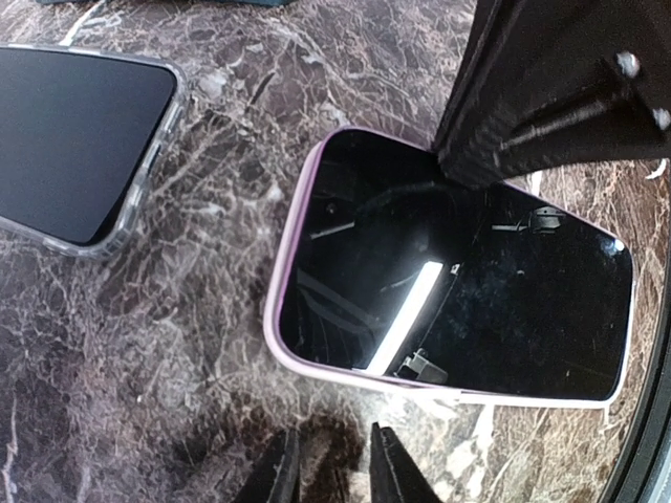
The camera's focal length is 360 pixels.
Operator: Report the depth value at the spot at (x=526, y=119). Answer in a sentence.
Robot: I'd say 2.5 inches.
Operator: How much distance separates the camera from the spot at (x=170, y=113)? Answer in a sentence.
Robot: Its depth is about 4.2 inches.
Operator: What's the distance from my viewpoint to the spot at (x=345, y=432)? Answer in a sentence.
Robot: I'd say 4.1 inches.
